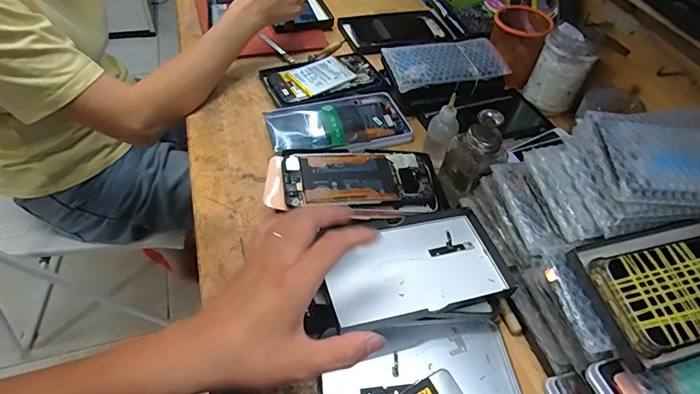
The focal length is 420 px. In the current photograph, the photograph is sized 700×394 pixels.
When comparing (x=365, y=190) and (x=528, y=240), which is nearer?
(x=528, y=240)

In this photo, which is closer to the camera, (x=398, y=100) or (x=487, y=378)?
(x=487, y=378)

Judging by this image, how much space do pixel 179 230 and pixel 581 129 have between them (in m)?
0.702

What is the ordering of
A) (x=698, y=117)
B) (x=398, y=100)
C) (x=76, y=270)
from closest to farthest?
(x=698, y=117)
(x=398, y=100)
(x=76, y=270)

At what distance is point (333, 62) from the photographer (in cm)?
64.9

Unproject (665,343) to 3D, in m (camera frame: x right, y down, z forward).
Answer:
(0.228, 0.106, 0.306)

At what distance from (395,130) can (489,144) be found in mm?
155

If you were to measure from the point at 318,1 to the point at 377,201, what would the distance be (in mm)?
500

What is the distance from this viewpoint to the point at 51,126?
64.1cm

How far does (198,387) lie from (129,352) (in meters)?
0.060

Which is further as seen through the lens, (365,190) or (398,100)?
(398,100)

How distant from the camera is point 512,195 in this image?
0.401m

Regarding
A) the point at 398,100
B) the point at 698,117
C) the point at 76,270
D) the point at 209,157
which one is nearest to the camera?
the point at 698,117

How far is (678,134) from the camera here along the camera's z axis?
355mm

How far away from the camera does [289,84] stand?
61.3 centimetres

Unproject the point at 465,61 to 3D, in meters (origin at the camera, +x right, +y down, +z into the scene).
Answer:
(0.167, -0.197, 0.614)

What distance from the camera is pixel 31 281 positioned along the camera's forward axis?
1.050m

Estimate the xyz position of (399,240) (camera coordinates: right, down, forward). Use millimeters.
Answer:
(50, 44, 429)

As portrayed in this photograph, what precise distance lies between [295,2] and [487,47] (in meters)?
0.292

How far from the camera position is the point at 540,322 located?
1.297ft

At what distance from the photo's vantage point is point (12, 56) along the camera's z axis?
45.8cm

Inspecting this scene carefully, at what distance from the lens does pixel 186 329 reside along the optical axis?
11.65 inches

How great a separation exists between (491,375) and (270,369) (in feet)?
0.695
